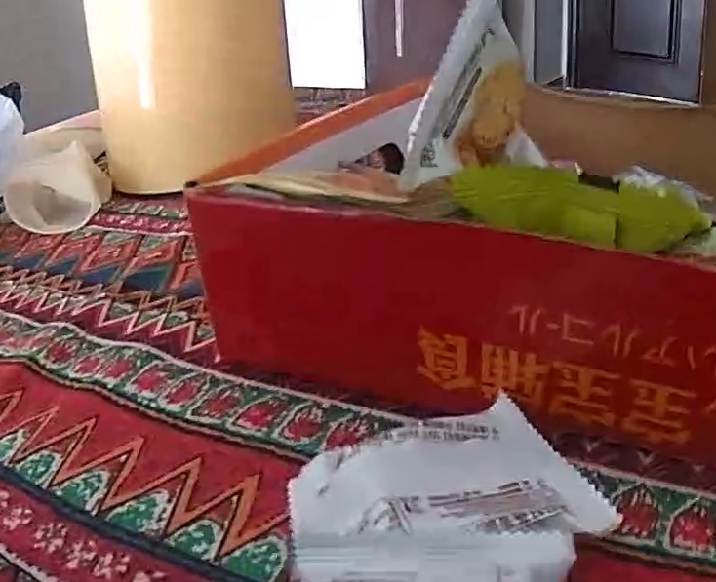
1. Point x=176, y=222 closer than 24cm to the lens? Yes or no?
No.
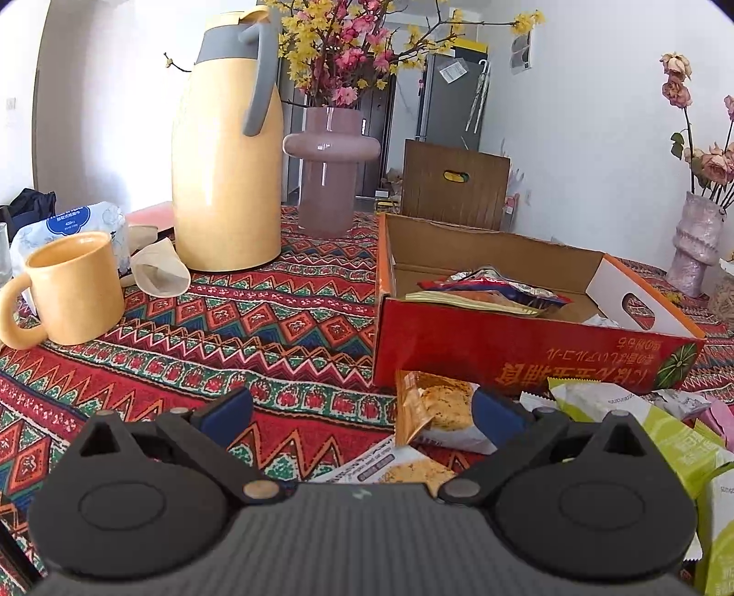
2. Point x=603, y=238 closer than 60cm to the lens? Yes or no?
No.
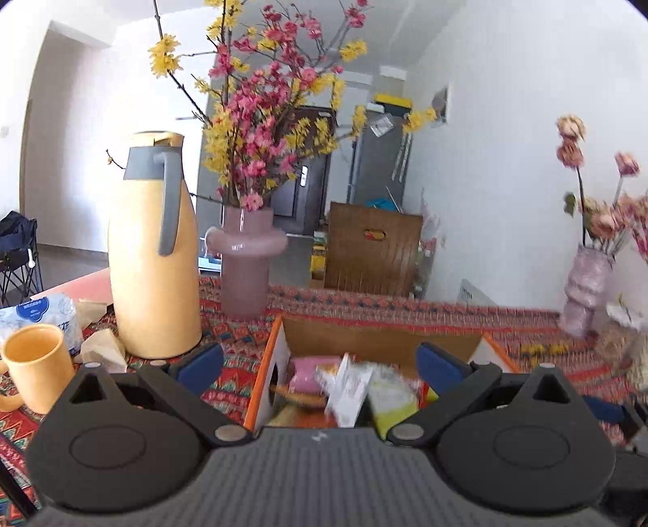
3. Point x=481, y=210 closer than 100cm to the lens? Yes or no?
No.
